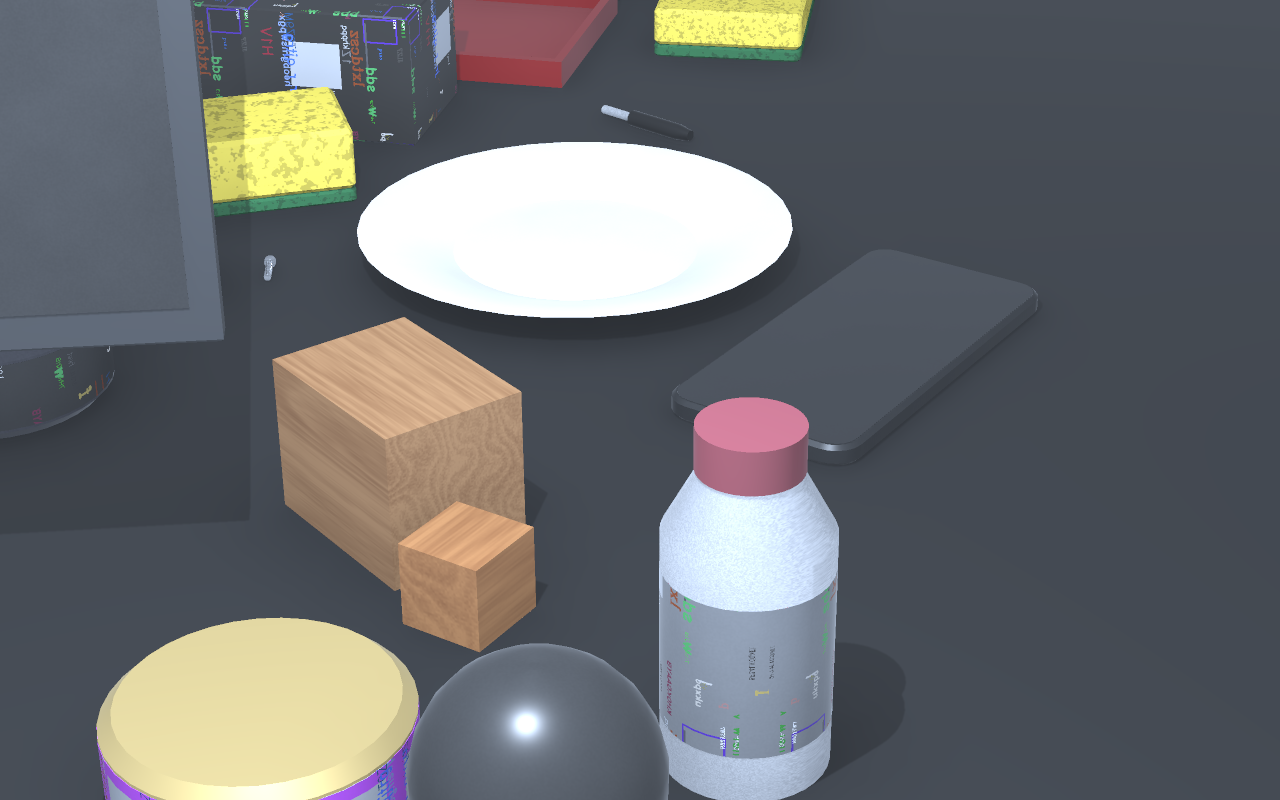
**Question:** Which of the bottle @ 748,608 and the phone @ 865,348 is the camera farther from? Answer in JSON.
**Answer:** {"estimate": "phone"}

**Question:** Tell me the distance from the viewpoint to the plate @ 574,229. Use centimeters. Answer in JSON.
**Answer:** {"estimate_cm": 96.6}

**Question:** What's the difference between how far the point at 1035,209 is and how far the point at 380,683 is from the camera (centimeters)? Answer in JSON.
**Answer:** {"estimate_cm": 36.7}

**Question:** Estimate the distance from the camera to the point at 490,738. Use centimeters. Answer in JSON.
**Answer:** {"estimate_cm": 56.3}

